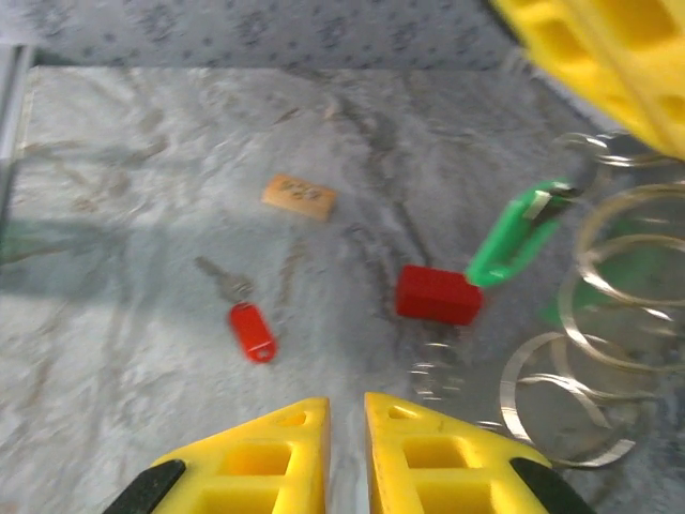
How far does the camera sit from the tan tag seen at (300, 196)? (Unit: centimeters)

37.8 centimeters.

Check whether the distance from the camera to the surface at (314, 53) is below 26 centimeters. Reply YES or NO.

NO.

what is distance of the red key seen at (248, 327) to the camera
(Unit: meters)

0.292 meters.

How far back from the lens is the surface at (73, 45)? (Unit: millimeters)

497 millimeters.

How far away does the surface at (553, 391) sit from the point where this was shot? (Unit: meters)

0.308 meters.

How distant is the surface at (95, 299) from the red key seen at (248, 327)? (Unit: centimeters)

10.9 centimeters.

